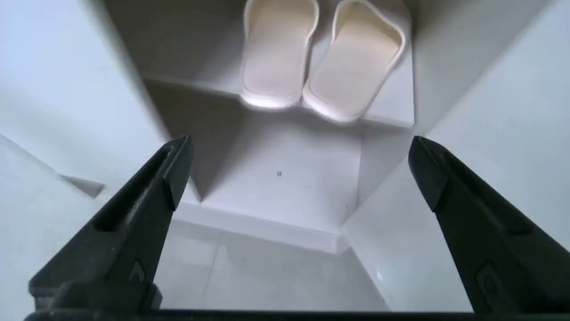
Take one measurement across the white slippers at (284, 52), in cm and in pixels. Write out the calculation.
Real size ~ 7.4 cm
Edge pixels: (243, 51), (307, 54)
Apparent size = sqrt((307 - 243)**2 + (54 - 51)**2) = 64 px
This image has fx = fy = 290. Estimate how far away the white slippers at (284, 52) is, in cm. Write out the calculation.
Distance = focal length * real size / apparent size = 290 * 7.4 / 64 = 33.5 cm
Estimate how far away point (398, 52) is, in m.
0.327
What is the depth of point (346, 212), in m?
0.488
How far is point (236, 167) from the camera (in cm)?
52.1
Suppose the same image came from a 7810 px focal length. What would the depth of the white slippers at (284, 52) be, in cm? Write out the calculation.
Distance = focal length * real size / apparent size = 7810 * 7.4 / 64 = 903.0 cm
